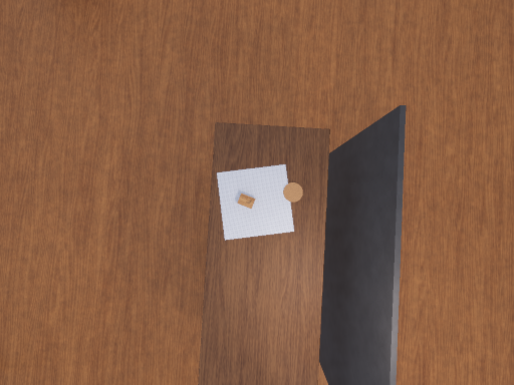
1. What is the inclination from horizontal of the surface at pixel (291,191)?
0°
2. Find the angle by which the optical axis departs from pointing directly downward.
2°
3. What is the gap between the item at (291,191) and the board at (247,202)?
12.4 cm
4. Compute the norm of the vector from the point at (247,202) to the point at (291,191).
19.9 cm
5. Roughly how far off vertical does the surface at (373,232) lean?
0°
